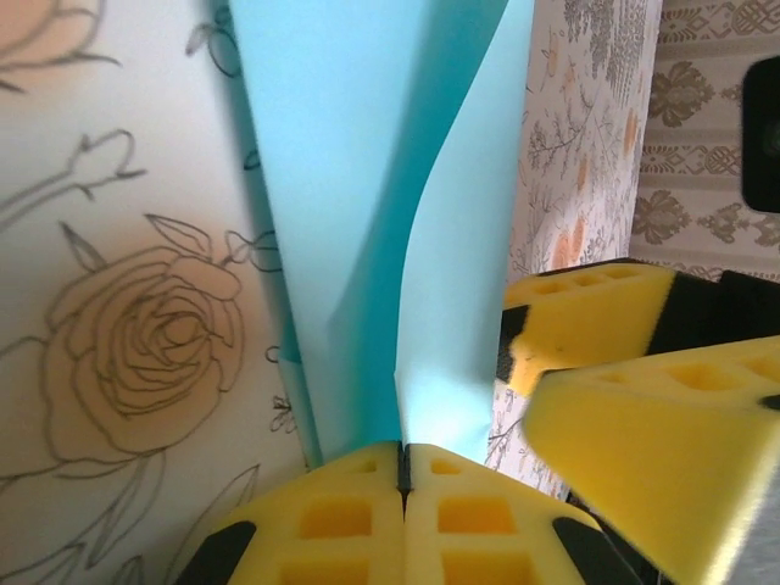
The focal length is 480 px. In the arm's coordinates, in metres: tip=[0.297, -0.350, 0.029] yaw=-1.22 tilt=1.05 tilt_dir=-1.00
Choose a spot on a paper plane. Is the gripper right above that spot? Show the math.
Paper plane: pixel (366, 183)
Spot straight below the gripper: (350, 449)
Gap right in the image ≈ -0.004 m
Gap up in the image ≈ 0.055 m
Image right, in the arm's axes = (cos(yaw), sin(yaw)) = (cos(-1.22), sin(-1.22)) = (0.344, -0.939)
Image up, in the arm's axes = (-sin(yaw), cos(yaw)) = (0.939, 0.344)
Move = gap right × image right + gap up × image up = -0.004 × (0.344, -0.939) + 0.055 × (0.939, 0.344) = (0.050, 0.023) m
New position = tip + move = (0.297, -0.350) + (0.050, 0.023) = (0.347, -0.327) m
Length of the move = √(0.050² + 0.023²) = 0.055 m
Lined up (within 0.02 m)? 0.055 ≥ 0.02, so no
